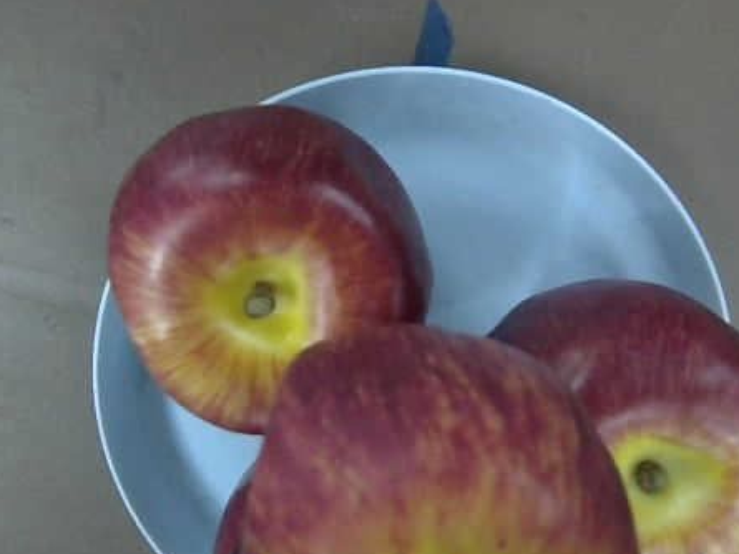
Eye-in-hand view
Looking through the camera, the apple seen at <429, 528> is about 10.1cm away.
From the lens, the plate seen at <545, 211> is about 22.5cm away.
Going straight from the apple seen at <429, 528> to the plate seen at <545, 211> covers 14.1cm.
Pixel <284, 233> has a depth from the camera of 16.3cm.
Pixel <102, 490> appears at a camera distance of 25.5cm.
The estimated depth of pixel <127, 415> from the camera is 23.6cm.
Pixel <218, 442> sits 24.6cm from the camera.
Looking at pixel <44, 257> and pixel <485, 83>, the camera sits closer to pixel <485, 83>.
